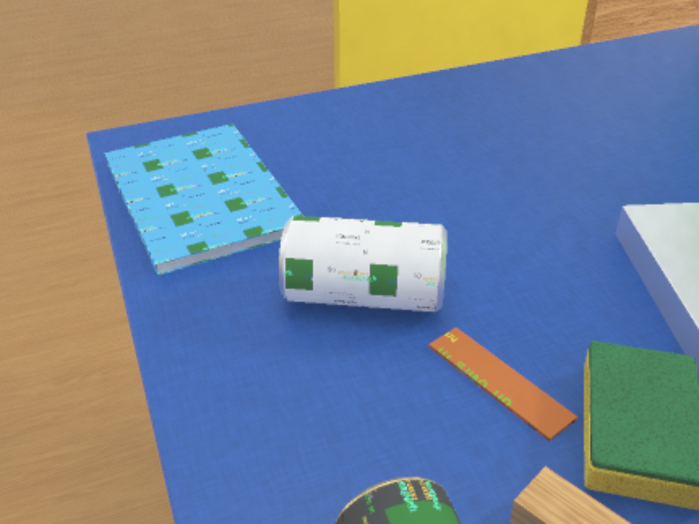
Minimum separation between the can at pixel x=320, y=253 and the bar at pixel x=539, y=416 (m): 0.018
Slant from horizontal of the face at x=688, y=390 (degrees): 0
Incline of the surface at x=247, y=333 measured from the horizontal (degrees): 0
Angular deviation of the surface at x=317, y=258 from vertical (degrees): 40
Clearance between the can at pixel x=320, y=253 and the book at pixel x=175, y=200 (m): 0.041
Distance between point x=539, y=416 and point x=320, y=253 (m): 0.188
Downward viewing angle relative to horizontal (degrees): 38
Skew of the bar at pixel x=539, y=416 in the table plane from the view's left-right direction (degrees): 51
